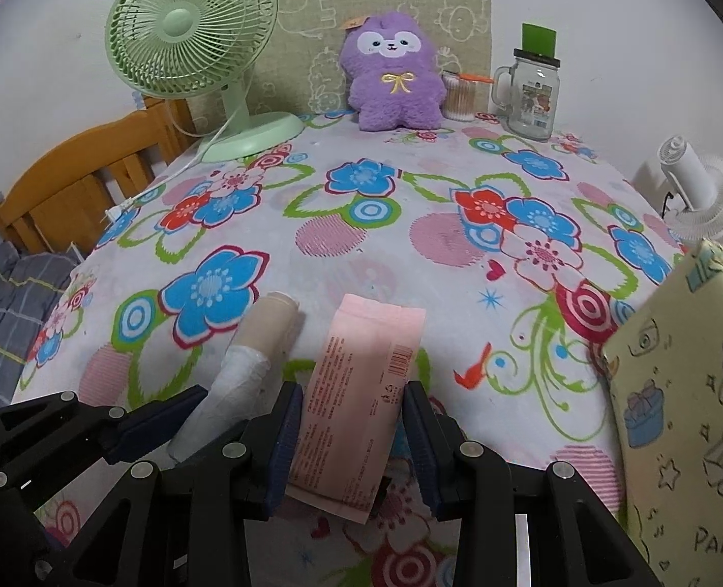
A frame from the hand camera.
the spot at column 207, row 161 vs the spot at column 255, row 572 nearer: the spot at column 255, row 572
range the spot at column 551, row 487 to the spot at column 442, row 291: 0.141 m
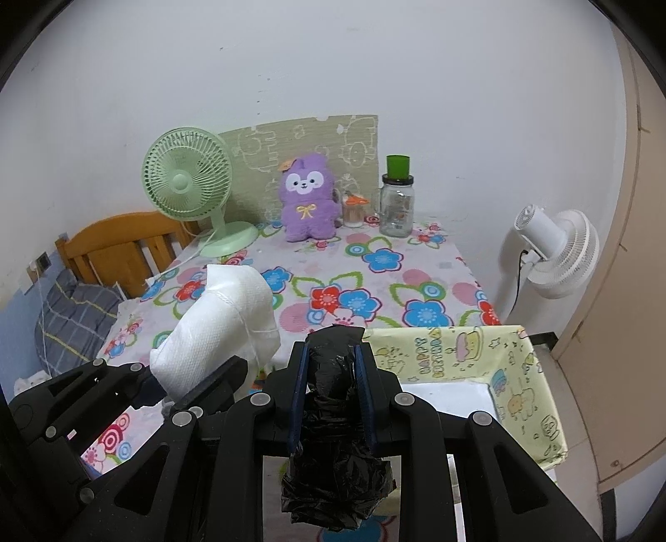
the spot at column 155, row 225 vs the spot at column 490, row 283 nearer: the spot at column 155, row 225
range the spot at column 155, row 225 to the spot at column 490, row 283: 1.208 m
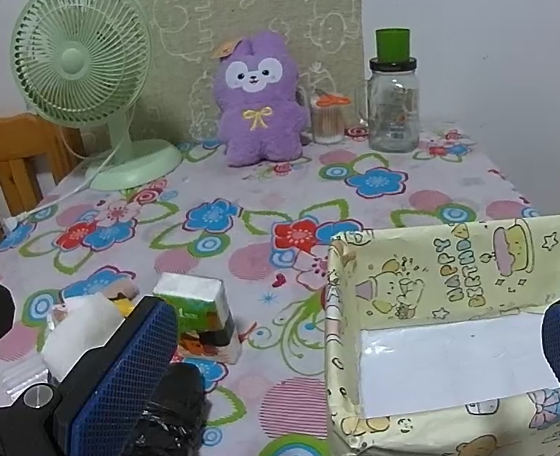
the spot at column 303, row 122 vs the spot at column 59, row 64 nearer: the spot at column 59, row 64
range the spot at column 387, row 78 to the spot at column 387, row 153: 0.119 m
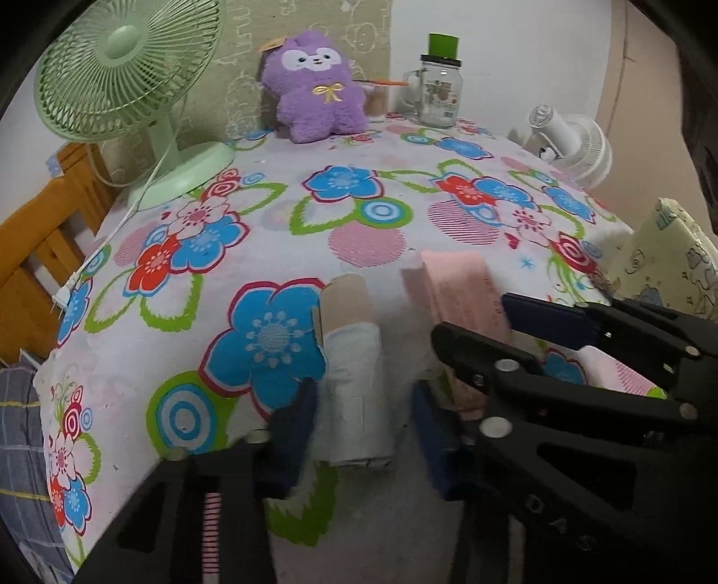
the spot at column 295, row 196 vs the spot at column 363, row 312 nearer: the spot at column 363, row 312
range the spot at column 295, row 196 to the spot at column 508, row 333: 0.212 m
